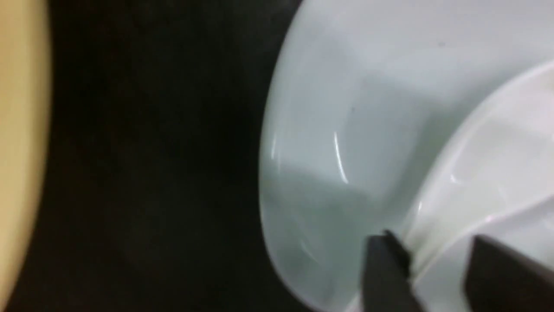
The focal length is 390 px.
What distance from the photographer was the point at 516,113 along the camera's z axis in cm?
13.2

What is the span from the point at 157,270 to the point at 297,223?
0.222 ft

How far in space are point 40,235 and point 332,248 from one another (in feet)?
0.404

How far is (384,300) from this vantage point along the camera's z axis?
0.079 m

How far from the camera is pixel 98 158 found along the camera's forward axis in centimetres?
15.8

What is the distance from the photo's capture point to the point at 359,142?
14.0 cm

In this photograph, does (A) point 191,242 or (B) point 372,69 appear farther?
(A) point 191,242

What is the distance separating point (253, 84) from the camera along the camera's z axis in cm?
14.9

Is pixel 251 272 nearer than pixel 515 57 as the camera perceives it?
No

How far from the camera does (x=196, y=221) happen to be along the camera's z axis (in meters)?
0.164

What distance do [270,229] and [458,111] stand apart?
3.12 inches

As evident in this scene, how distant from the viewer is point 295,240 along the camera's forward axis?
14.8cm

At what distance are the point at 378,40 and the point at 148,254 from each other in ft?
0.411

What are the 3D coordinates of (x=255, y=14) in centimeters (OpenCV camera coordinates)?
(-1.1, -5.4, 14.3)

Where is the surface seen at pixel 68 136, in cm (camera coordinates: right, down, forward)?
(-8.5, -1.1, 15.5)

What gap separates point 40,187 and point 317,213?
113mm

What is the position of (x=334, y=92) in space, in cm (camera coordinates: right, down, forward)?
(1.7, -2.4, 13.2)

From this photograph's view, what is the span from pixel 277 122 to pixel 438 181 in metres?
0.061

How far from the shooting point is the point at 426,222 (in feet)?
0.453

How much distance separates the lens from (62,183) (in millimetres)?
161

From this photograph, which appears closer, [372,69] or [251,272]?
[372,69]
